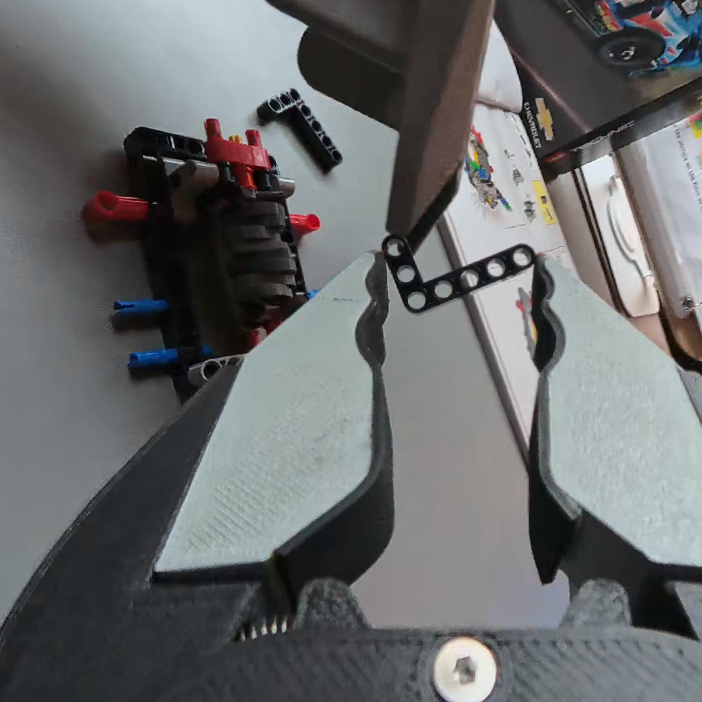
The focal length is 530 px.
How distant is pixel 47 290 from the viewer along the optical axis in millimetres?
169

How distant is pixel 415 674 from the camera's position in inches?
2.05

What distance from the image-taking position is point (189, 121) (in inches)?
8.39

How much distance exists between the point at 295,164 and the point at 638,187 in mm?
381

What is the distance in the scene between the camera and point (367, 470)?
77mm

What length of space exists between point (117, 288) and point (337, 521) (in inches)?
5.40

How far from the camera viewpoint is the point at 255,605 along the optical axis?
0.067 m

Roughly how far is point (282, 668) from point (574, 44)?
0.509 metres

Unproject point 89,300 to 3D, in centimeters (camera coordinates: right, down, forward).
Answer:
(-7.3, -1.6, 17.6)

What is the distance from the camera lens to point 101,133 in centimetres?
19.0

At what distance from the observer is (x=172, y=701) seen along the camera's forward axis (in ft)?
0.180

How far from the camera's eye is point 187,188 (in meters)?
0.187

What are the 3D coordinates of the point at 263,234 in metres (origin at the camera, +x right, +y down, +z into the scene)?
(-0.026, -0.040, 0.185)

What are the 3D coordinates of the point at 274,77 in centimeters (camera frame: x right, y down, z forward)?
(-3.2, -12.9, 25.0)

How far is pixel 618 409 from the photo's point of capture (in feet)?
0.258
